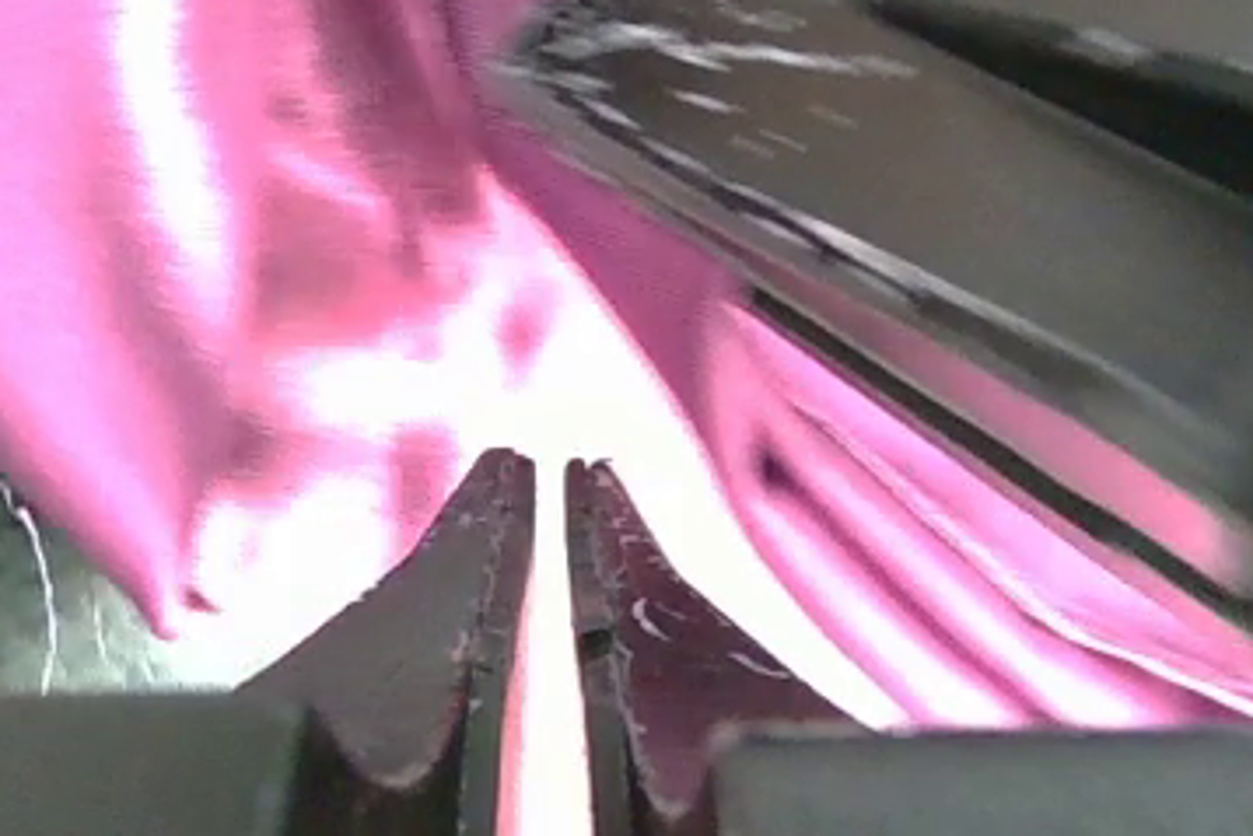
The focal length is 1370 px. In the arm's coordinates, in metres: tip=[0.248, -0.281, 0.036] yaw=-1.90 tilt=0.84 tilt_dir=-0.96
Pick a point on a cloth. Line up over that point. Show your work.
Cloth: pixel (68, 5)
Spot straight below the gripper: (448, 433)
Gap right in the image: about -0.044 m
Gap up in the image: about 0.052 m
Image right, in the arm's axes = (cos(yaw), sin(yaw)) = (cos(-1.90), sin(-1.90)) = (-0.323, -0.946)
Image up, in the arm's axes = (-sin(yaw), cos(yaw)) = (0.946, -0.323)
Move = gap right * image right + gap up * image up = -0.044 * (-0.323, -0.946) + 0.052 * (0.946, -0.323) = (0.063, 0.025) m
Goal = tip + move = (0.248, -0.281) + (0.063, 0.025) = (0.311, -0.256) m
Distance to move = sqrt(0.063^2 + 0.025^2) = 0.068 m
Lined up before moving (within 0.02 m)? 0.068 >= 0.02, so no
